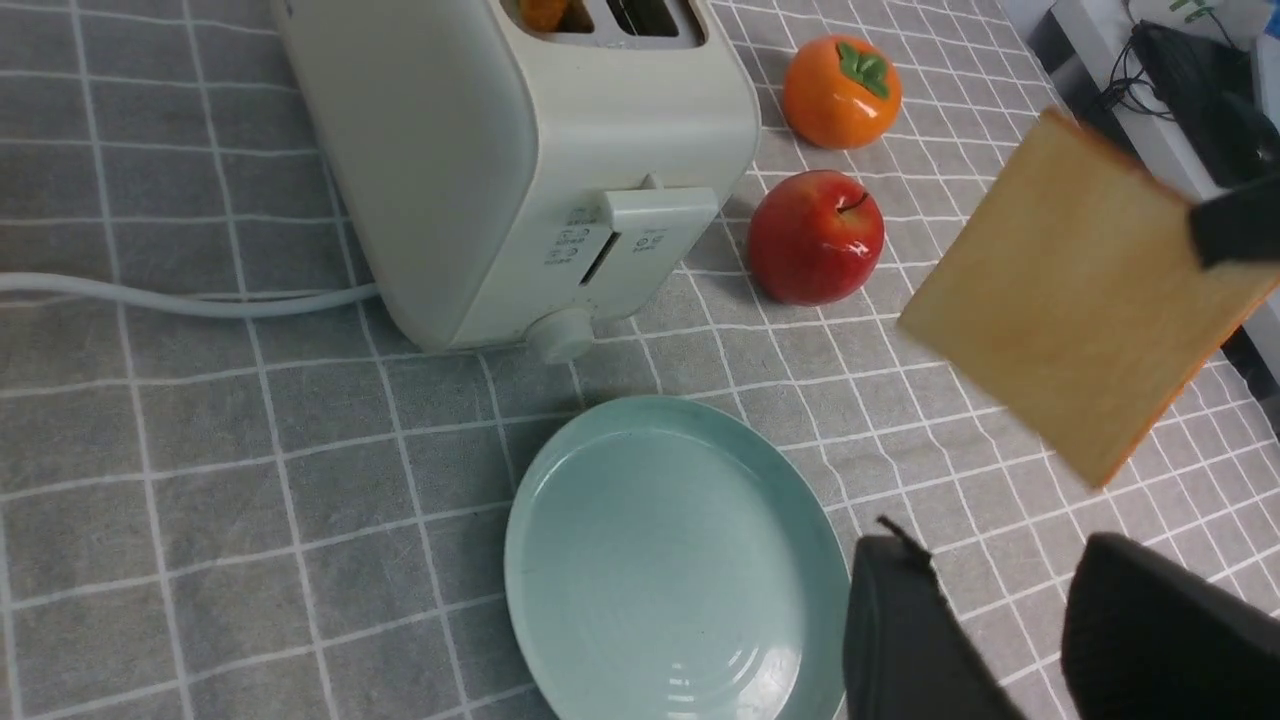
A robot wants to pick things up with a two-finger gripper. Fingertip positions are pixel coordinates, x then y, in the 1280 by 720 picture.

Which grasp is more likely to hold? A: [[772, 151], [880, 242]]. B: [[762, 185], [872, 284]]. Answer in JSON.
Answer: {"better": "B", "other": "slips"}

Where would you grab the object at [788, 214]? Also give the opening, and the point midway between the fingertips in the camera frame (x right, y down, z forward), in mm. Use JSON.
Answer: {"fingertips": [[764, 182], [865, 293]], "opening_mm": 90, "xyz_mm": [102, -80, 542]}

